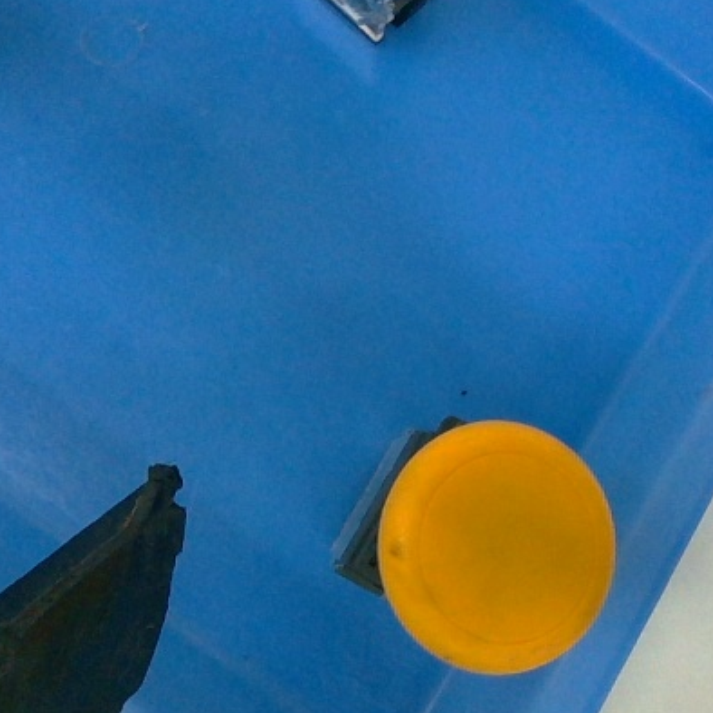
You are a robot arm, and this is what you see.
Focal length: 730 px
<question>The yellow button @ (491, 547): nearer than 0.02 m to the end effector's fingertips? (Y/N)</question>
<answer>Y</answer>
